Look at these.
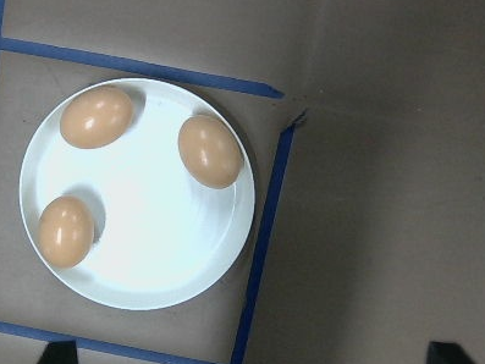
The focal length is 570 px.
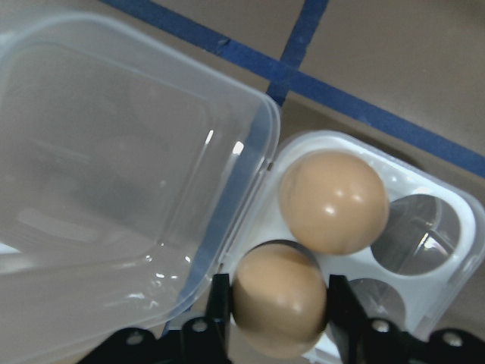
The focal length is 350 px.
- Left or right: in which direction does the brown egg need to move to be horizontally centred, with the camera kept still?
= left
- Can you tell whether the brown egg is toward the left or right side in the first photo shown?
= left
